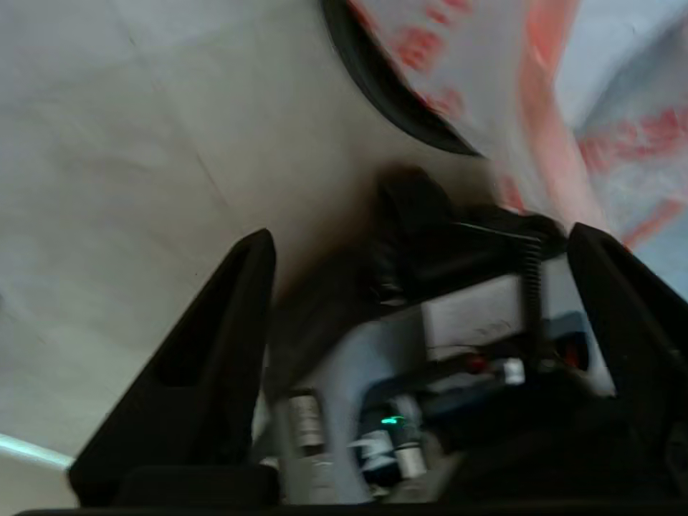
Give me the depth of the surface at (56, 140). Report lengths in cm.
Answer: 49.9 cm
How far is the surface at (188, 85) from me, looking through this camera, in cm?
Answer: 49.7 cm
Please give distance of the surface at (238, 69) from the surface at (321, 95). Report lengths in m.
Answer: 0.093 m
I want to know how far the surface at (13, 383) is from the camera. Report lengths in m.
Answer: 0.664 m
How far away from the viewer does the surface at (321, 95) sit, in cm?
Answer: 53.5 cm
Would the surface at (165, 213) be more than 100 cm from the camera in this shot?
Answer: no
